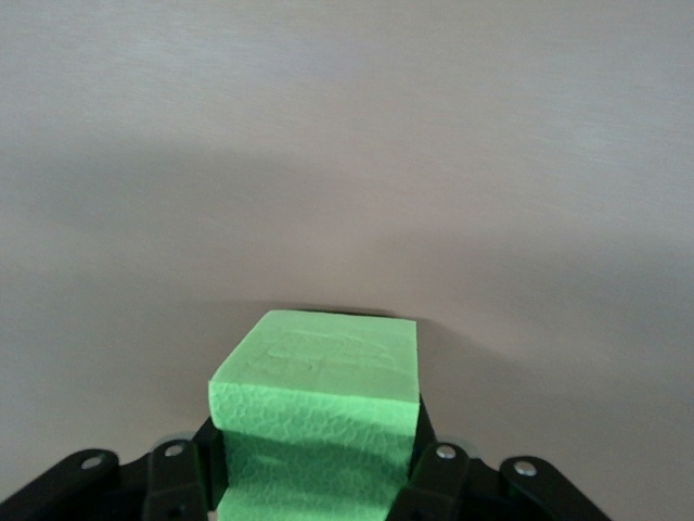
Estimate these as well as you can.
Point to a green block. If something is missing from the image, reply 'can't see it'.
[317, 418]
